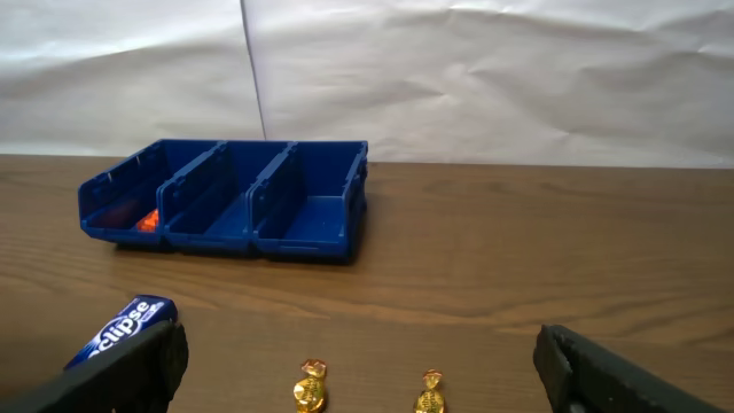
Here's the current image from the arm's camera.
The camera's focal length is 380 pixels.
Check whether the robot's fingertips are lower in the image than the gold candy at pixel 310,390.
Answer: no
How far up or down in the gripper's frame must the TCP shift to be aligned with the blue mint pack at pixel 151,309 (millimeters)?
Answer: down by 149 mm
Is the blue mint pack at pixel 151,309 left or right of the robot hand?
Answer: left
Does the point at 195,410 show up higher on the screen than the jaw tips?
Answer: no
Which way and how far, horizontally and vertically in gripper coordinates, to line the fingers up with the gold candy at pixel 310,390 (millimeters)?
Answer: left by 40 mm, then down by 159 mm
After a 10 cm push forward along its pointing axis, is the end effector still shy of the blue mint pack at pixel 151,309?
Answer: yes
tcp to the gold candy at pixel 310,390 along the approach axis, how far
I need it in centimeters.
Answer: ~9.5 cm
